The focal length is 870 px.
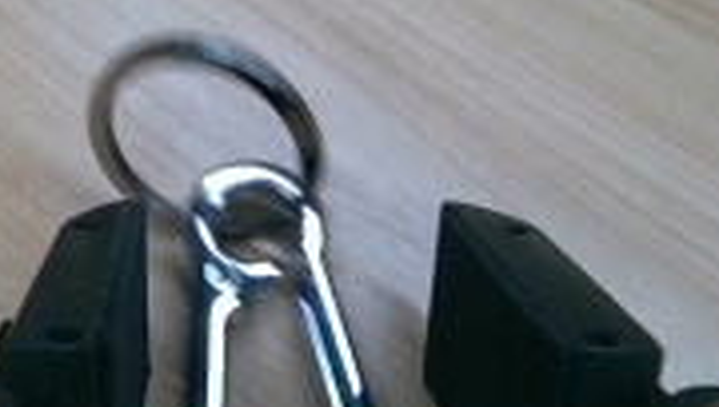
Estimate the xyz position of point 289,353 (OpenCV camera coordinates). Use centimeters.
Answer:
(-0.9, 1.9, 10.9)

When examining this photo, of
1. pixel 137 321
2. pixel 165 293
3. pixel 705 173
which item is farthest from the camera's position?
pixel 705 173

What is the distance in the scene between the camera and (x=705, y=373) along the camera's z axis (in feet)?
0.380

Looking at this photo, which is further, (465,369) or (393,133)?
(393,133)

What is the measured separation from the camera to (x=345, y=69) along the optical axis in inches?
5.09

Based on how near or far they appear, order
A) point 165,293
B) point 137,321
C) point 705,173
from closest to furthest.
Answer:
point 137,321 < point 165,293 < point 705,173

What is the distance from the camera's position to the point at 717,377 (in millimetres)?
116

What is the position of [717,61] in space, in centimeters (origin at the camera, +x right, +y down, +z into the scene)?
(5.1, -2.1, 13.8)

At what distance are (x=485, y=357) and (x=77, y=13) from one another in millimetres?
82

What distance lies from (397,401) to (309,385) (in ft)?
0.036

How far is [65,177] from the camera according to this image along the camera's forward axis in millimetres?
116

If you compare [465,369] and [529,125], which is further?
[529,125]

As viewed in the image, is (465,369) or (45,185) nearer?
(465,369)

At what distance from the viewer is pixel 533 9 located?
0.138 metres

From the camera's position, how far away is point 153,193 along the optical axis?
0.117m

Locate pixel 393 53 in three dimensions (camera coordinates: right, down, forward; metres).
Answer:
(0.004, -0.022, 0.132)

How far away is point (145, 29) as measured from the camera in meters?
0.128

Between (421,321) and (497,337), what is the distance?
32 millimetres

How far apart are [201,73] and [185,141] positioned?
0.038 feet

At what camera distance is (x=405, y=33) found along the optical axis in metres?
0.134

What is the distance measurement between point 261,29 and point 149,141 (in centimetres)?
2.5

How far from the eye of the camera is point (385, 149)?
0.124m

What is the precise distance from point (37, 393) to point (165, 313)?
42mm
